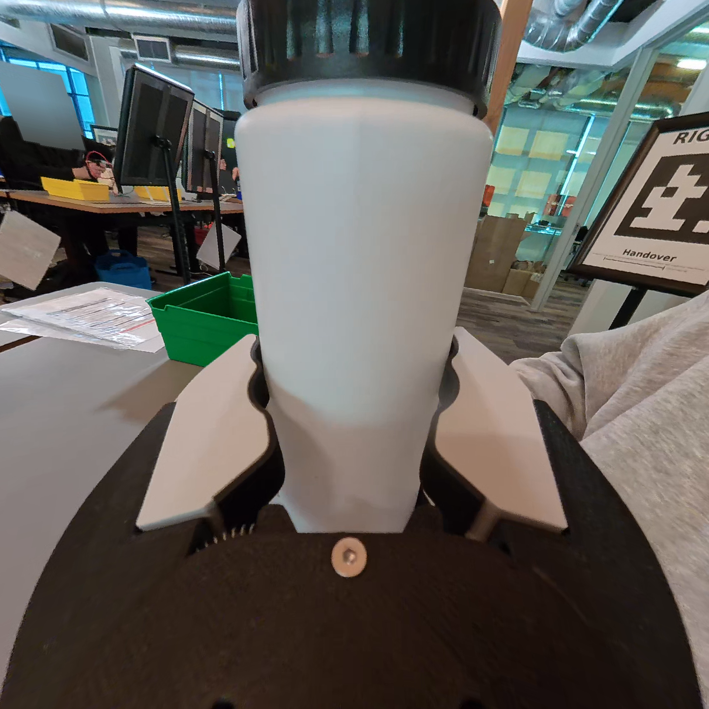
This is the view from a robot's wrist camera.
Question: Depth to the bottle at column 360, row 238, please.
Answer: Depth: 0.072 m.

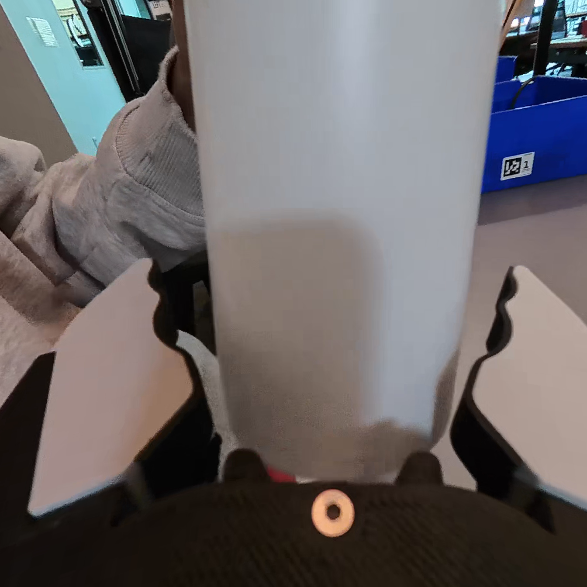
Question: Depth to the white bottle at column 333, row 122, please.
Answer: Depth: 0.060 m.

